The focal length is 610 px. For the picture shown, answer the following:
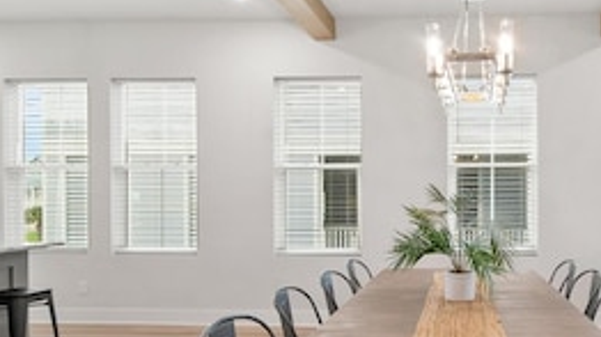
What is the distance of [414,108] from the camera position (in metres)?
5.67

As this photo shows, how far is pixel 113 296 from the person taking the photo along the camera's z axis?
6.41 meters

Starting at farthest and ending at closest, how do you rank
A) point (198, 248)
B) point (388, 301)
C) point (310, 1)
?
point (198, 248) > point (310, 1) > point (388, 301)

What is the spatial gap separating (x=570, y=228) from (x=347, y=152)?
2.21 m

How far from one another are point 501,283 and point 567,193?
7.88ft

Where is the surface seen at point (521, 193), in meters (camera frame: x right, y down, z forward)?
(2.08, 0.23, 5.44)

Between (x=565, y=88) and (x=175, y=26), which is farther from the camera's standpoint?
(x=175, y=26)

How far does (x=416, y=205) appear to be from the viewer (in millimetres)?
5593

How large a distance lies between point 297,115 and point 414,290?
322 centimetres

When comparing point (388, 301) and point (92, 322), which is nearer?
point (388, 301)

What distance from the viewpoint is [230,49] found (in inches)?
245

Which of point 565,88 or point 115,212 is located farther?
point 115,212

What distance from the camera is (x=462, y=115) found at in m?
5.64

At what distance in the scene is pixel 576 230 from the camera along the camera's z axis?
5194mm

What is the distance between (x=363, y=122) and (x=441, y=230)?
3.15 meters

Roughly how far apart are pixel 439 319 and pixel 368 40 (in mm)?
3948

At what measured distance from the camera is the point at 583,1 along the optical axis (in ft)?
16.2

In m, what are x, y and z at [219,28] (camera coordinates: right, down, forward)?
(-0.67, -1.30, 6.26)

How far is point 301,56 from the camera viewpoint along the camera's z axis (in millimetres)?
6035

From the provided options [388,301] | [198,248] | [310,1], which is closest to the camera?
[388,301]

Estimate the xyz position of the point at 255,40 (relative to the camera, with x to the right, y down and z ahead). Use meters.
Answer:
(-0.34, -1.20, 6.16)

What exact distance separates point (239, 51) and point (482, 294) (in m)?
4.05

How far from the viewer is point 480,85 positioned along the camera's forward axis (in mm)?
3727
